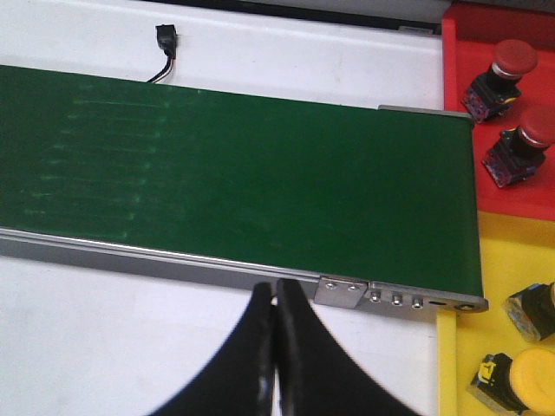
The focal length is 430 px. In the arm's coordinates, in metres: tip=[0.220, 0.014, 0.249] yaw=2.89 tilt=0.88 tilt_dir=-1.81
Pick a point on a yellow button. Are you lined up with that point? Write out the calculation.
Yellow button: at (532, 367)
Spot straight below the gripper: (290, 386)
Error right in the image ≈ 0.146 m
Error up in the image ≈ 0.008 m
Image right, in the arm's axes = (cos(yaw), sin(yaw)) = (cos(2.89), sin(2.89)) = (-0.969, 0.249)
Image up, in the arm's axes = (-sin(yaw), cos(yaw)) = (-0.249, -0.969)
Move = error right × image right + error up × image up = 0.146 × (-0.969, 0.249) + 0.008 × (-0.249, -0.969) = (-0.143, 0.029) m
New position = tip + move = (0.220, 0.014) + (-0.143, 0.029) = (0.077, 0.043) m
Distance to move = √((-0.143)² + 0.029²) = 0.146 m
Lined up (within 0.02 m)? 0.146 ≥ 0.02, so no
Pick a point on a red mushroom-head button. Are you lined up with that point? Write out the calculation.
Red mushroom-head button: at (515, 56)
Spot straight below the gripper: (290, 386)
Error right in the image ≈ 0.202 m
Error up in the image ≈ 0.256 m
Image right, in the arm's axes = (cos(yaw), sin(yaw)) = (cos(2.89), sin(2.89)) = (-0.969, 0.249)
Image up, in the arm's axes = (-sin(yaw), cos(yaw)) = (-0.249, -0.969)
Move = error right × image right + error up × image up = 0.202 × (-0.969, 0.249) + 0.256 × (-0.249, -0.969) = (-0.259, -0.198) m
New position = tip + move = (0.220, 0.014) + (-0.259, -0.198) = (-0.039, -0.184) m
Distance to move = √((-0.259)² + (-0.198)²) = 0.326 m
Lined up (within 0.02 m)? 0.326 ≥ 0.02, so no
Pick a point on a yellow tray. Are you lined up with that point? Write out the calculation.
Yellow tray: at (517, 244)
Spot straight below the gripper: (290, 386)
Error right in the image ≈ 0.199 m
Error up in the image ≈ 0.116 m
Image right, in the arm's axes = (cos(yaw), sin(yaw)) = (cos(2.89), sin(2.89)) = (-0.969, 0.249)
Image up, in the arm's axes = (-sin(yaw), cos(yaw)) = (-0.249, -0.969)
Move = error right × image right + error up × image up = 0.199 × (-0.969, 0.249) + 0.116 × (-0.249, -0.969) = (-0.222, -0.063) m
New position = tip + move = (0.220, 0.014) + (-0.222, -0.063) = (-0.002, -0.049) m
Distance to move = √((-0.222)² + (-0.063)²) = 0.231 m
Lined up (within 0.02 m)? 0.231 ≥ 0.02, so no
